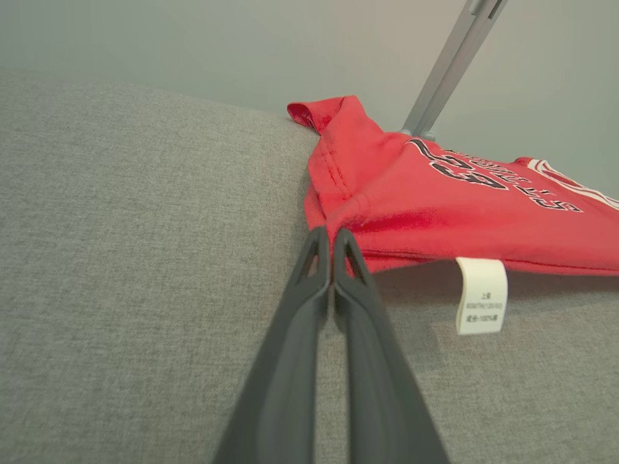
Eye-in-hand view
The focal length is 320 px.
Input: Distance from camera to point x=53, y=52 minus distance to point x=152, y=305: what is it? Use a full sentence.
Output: From the viewpoint, point x=53, y=52 is farther than point x=152, y=305 by approximately 28.9 cm.
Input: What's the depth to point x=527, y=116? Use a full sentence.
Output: The depth of point x=527, y=116 is 61.0 cm.
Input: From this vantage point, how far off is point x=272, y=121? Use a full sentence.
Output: The range from the camera to point x=272, y=121 is 26.3 cm.
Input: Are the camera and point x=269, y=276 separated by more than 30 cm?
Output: no
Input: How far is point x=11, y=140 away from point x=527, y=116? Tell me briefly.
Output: Straight-line distance, point x=11, y=140 to point x=527, y=116: 77.4 cm.
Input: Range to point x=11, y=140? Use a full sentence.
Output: Looking through the camera, point x=11, y=140 is about 17.9 cm away.
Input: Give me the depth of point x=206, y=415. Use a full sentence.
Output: In camera coordinates, point x=206, y=415 has a depth of 11.8 cm.
